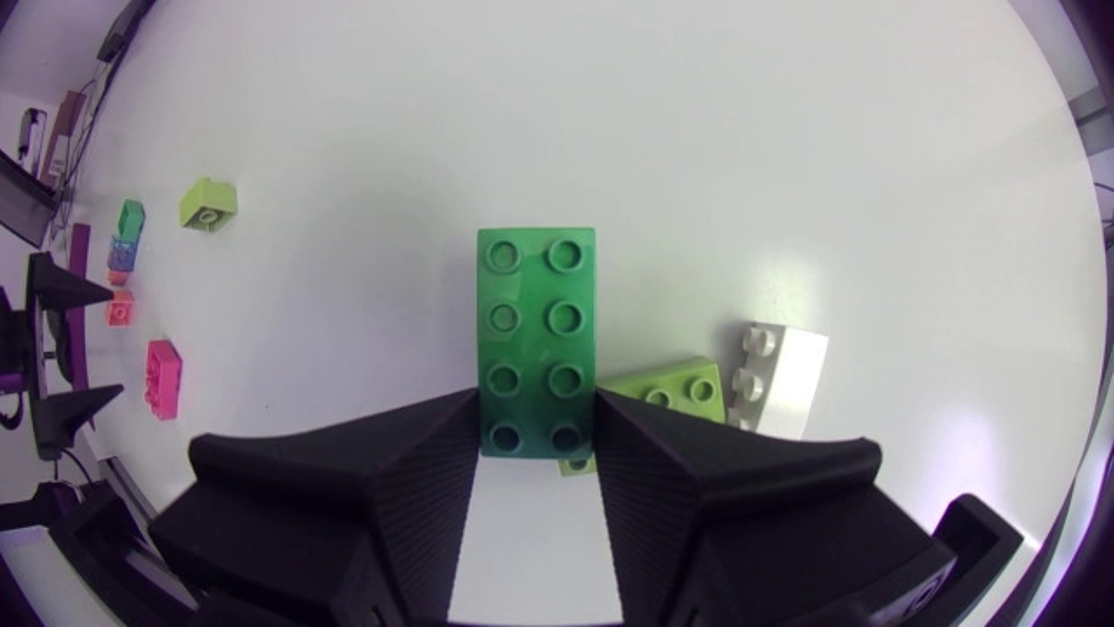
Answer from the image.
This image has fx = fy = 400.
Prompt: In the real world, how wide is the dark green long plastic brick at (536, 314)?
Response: 1.3 inches.

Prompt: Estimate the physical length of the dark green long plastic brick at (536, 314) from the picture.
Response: 2.6 inches.

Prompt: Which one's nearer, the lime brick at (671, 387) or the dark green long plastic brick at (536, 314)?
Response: The dark green long plastic brick.

